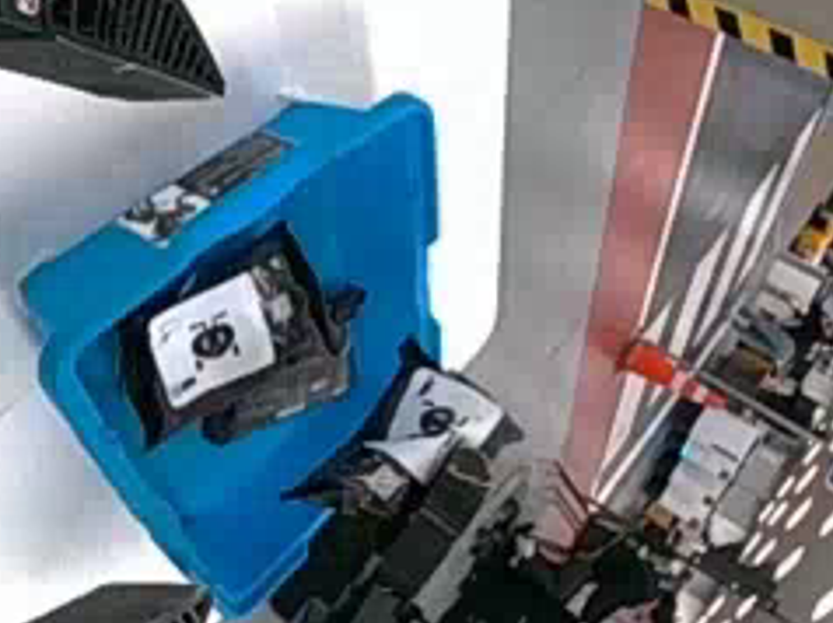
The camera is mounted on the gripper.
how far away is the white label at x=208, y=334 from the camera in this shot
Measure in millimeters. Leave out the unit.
404
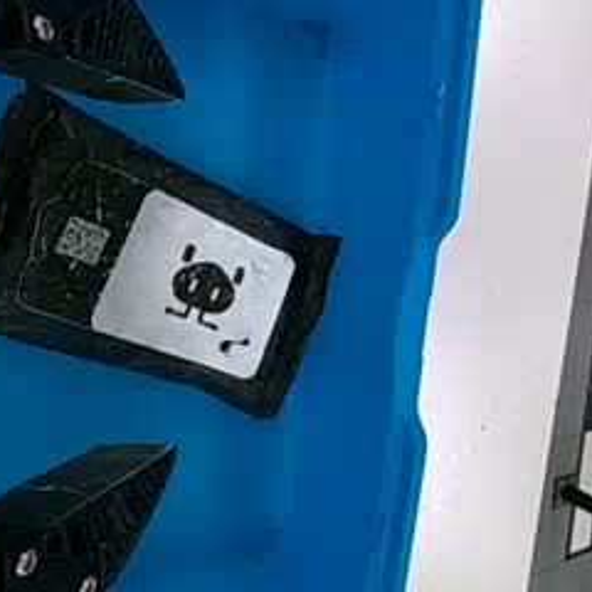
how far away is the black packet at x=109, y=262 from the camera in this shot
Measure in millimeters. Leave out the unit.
185
